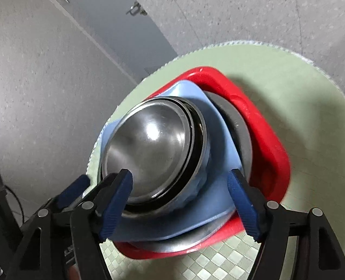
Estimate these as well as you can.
Q: Give me the direct distance from the red tray at 260,126 to the surface at 293,50.
A: 53.5 cm B: 81.0 cm C: 35.3 cm D: 122.5 cm
A: B
Q: which is nearer, the red tray at 260,126 or the surface at 265,18
A: the surface at 265,18 B: the red tray at 260,126
A: B
Q: Depth order question: does the surface at 182,90 come after the surface at 295,19 going away from the camera?
A: Yes B: No
A: B
